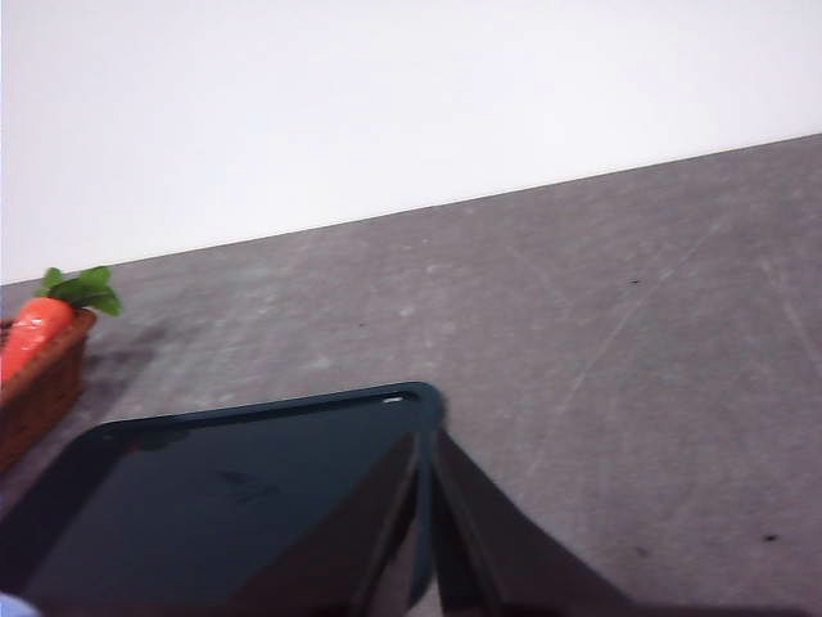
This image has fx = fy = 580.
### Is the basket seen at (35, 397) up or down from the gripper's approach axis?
down

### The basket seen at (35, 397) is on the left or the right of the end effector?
left

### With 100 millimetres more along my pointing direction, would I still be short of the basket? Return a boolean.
true

